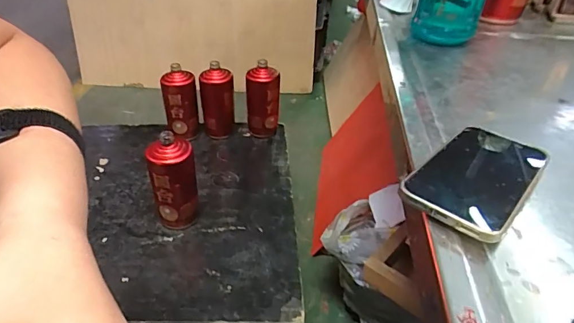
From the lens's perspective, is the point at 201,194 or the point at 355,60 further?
the point at 355,60

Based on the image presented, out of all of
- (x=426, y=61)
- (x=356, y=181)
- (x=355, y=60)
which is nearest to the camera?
(x=426, y=61)

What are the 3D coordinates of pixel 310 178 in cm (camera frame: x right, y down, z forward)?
(7.6, 5.8, 142.9)

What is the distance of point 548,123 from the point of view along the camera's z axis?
1.554ft

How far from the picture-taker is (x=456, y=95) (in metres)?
0.512

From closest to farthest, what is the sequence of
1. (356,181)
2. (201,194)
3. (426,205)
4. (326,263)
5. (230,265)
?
(426,205), (230,265), (201,194), (326,263), (356,181)

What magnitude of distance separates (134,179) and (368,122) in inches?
28.85

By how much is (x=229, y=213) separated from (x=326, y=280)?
1.451 ft

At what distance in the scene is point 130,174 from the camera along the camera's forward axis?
902 mm

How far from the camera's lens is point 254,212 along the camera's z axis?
2.727 ft

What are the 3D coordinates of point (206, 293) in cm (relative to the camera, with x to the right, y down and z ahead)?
(-13.3, 21.5, 66.8)

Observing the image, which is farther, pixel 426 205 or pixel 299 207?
pixel 299 207

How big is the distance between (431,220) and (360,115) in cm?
104.3

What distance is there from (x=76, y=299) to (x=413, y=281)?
20.81 inches

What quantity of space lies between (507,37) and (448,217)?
0.512 m

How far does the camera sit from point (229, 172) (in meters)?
0.908

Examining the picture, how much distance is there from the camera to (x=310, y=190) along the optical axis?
4.406 feet

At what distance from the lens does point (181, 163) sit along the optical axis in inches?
27.94

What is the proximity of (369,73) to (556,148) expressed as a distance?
3.658 feet

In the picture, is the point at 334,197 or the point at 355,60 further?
the point at 355,60

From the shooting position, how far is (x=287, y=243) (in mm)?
760

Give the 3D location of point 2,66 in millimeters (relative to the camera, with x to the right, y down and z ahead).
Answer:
(-199, -66, 266)

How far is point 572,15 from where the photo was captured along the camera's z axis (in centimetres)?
74.1
